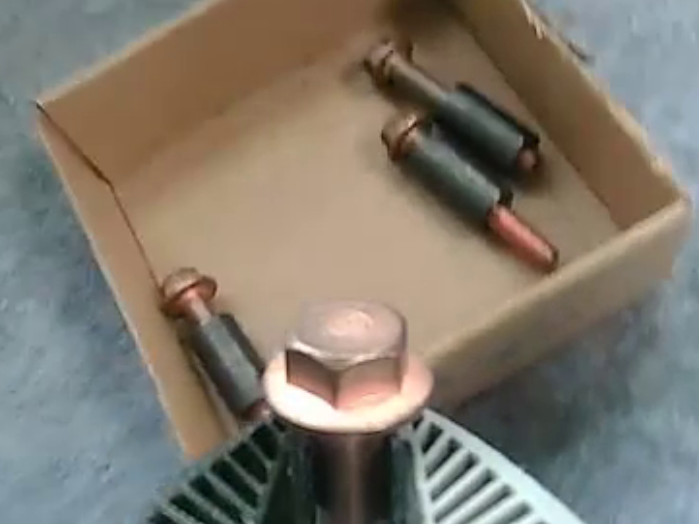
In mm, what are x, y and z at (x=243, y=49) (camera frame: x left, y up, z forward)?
(39, 78, 324)

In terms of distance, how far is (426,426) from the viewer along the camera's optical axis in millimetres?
115

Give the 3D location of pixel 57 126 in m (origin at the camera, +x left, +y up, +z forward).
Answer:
(0.102, 0.047, 0.311)

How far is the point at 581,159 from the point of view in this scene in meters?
0.297

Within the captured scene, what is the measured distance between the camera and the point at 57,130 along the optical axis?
0.310 meters

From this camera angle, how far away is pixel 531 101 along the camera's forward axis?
12.32 inches

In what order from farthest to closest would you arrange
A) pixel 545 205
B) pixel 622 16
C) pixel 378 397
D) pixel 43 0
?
pixel 43 0, pixel 622 16, pixel 545 205, pixel 378 397

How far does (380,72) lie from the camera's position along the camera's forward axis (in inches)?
12.80

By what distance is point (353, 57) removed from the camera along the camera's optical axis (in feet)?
1.129

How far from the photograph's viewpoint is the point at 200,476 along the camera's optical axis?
0.110 m

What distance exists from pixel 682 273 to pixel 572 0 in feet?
0.385

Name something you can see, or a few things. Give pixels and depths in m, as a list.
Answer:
- bolt (345,366): 0.104 m

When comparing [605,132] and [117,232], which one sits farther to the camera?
[117,232]

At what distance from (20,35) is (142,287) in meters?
0.159

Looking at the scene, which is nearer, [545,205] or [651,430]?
[651,430]

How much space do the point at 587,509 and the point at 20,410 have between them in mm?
198

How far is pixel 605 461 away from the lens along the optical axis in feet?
0.872

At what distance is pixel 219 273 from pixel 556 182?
0.124 metres
